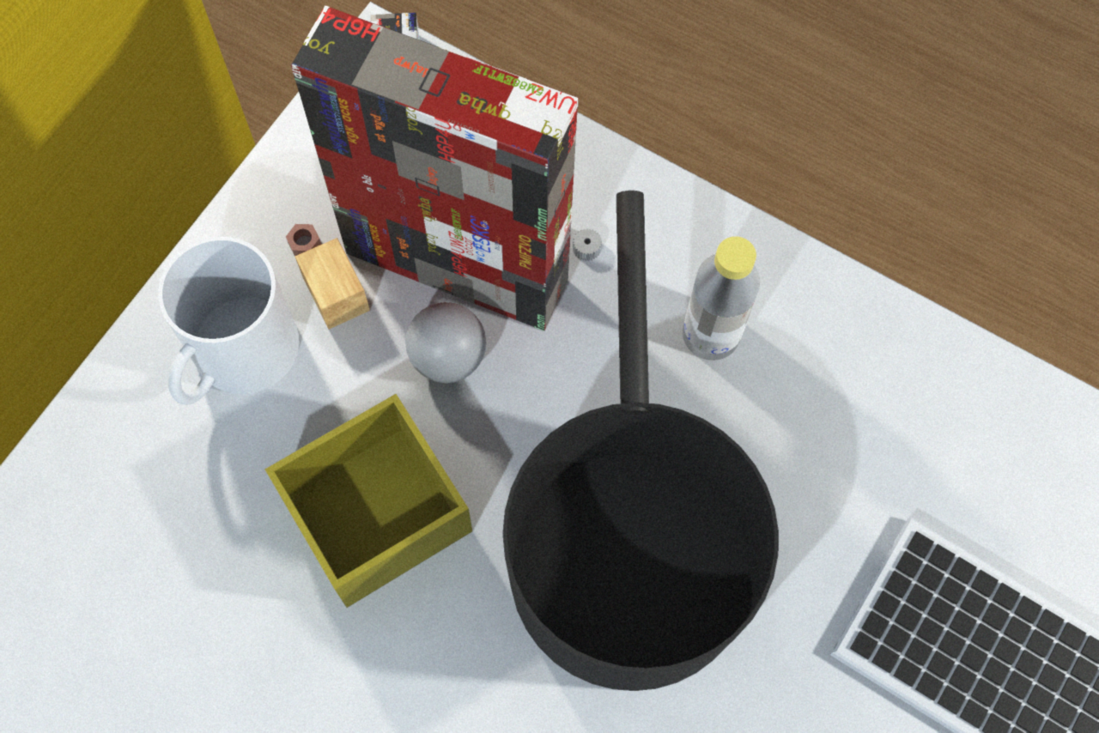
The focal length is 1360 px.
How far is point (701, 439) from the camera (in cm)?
104.0
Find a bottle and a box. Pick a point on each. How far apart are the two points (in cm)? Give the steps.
Bottle: at (721, 299), depth ≈ 104.7 cm
Box: at (442, 165), depth ≈ 95.7 cm
Offset across the image ≈ 22.7 cm
Depth offset = 104.7 − 95.7 = 9.0 cm
Distance = √(offset across the image² + depth offset²) = √(22.7² + 9.0²) = 24.4 cm
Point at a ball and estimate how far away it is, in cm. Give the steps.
Position in the image: (446, 342)
Edges: (405, 342), (485, 342)
Size in the image = 485 − 405 = 80 px
Real size ≈ 6.5 cm
Distance = focal length × real size ÷ size in the image = 1360 × 6.5 ÷ 80 = 110.5 cm
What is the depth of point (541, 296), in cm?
109.6
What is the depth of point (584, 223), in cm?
119.9
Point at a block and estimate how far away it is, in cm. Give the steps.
Position in the image: (332, 283)
Edges: (315, 248), (350, 318)
Size in the image = √((350 − 315)² + (318 − 248)²) = 78 px
Real size ≈ 6.6 cm
Distance = focal length × real size ÷ size in the image = 1360 × 6.6 ÷ 78 = 115.1 cm
